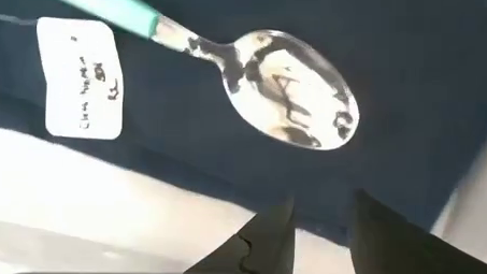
Along whichever side is longest, how long is the white tag? (in mm) 51
Tell me the distance between the camera and the white tag. (in mm) 147
